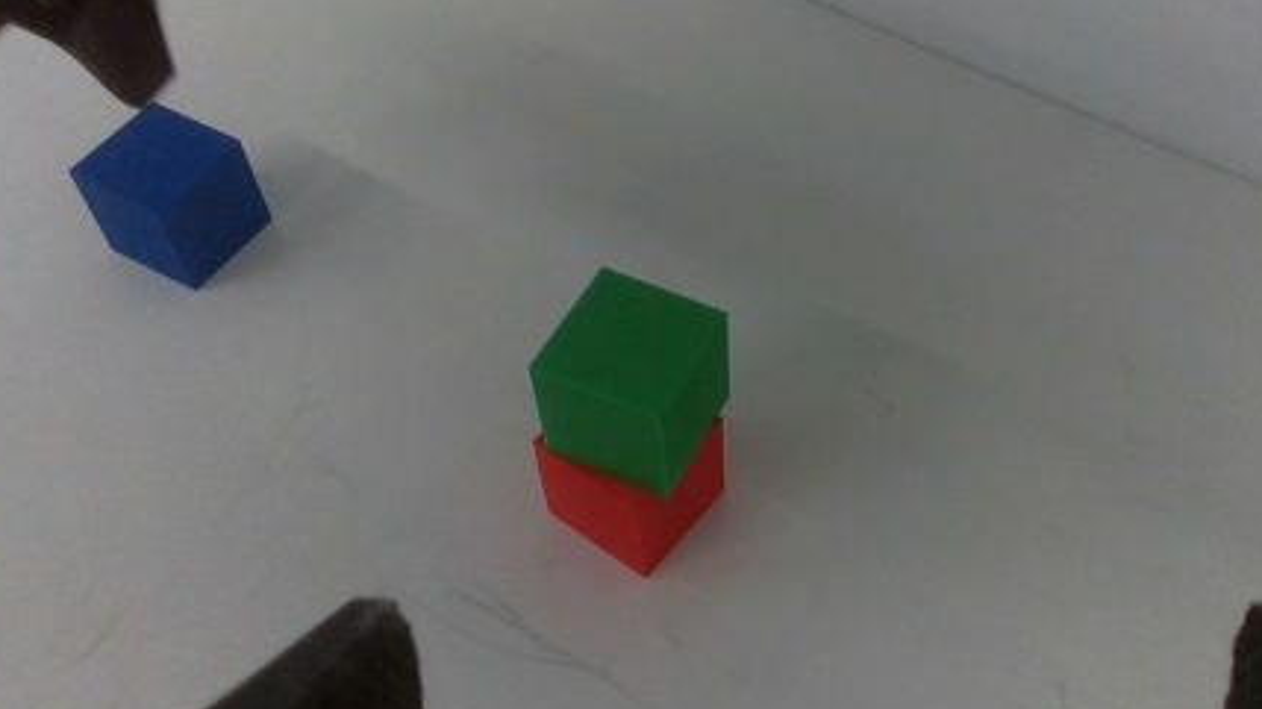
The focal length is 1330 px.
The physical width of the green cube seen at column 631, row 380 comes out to 6.7 cm.
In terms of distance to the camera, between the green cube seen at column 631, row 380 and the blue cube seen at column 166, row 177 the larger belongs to the blue cube.
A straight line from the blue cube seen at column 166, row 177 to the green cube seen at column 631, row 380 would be 24.8 cm long.
